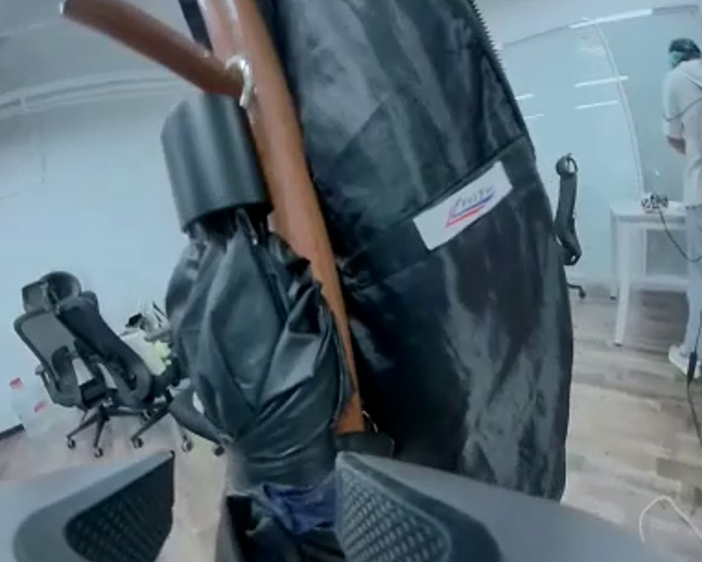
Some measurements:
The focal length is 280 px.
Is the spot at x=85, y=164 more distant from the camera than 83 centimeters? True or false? true
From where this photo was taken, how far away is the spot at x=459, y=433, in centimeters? Close to 14.7 centimeters.
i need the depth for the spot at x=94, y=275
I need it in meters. It's 1.929 meters away.
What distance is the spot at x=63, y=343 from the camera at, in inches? It's 41.4 inches away.
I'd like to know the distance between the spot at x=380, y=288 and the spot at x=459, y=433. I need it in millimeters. Roughly 95 millimeters in a straight line.
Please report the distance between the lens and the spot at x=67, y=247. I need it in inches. The spot at x=67, y=247 sits about 68.1 inches away.
